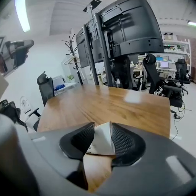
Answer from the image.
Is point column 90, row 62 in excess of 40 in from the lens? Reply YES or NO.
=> NO
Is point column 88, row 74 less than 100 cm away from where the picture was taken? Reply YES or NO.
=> NO
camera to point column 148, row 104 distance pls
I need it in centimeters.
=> roughly 18.9 cm
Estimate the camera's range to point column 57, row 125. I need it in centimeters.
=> roughly 22.1 cm
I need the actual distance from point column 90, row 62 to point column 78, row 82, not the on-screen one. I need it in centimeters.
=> roughly 117.4 cm
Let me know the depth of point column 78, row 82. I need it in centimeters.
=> roughly 162.7 cm
